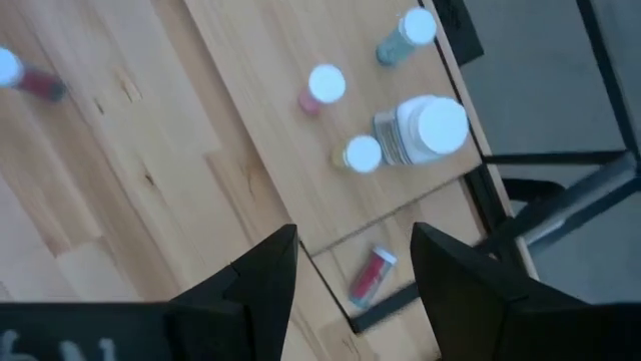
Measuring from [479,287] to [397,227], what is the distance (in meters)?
0.299

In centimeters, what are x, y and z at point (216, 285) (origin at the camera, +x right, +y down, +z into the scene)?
(-2.2, 2.1, 6.5)

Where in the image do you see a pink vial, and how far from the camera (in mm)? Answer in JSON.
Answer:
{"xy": [323, 87], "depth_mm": 226}

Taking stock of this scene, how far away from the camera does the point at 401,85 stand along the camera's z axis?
0.304m

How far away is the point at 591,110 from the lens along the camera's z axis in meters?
1.427

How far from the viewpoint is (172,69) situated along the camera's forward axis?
0.989 feet

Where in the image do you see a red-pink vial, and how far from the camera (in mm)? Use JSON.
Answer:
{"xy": [373, 273], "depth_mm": 339}

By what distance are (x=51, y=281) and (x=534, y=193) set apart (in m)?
0.504

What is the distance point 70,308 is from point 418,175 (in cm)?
30.1

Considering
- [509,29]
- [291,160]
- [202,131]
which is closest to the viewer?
[291,160]

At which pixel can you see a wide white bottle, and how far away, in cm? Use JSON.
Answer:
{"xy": [421, 132], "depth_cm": 22.2}

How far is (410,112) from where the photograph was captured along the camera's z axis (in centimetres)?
23.9

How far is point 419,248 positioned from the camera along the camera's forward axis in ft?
0.313

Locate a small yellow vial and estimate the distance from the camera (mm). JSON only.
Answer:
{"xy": [362, 155], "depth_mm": 234}

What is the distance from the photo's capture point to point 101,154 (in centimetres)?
29.1

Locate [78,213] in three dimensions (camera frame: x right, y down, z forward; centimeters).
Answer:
(-22.2, 2.8, 28.9)

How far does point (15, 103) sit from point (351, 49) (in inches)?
11.58

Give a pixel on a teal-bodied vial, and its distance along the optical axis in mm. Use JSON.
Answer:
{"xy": [405, 34], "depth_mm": 240}

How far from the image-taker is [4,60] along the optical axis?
0.221m

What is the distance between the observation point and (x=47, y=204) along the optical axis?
28.3 cm

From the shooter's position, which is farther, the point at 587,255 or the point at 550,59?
the point at 587,255

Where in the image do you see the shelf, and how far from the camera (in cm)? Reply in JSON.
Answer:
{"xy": [259, 130], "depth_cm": 27.8}
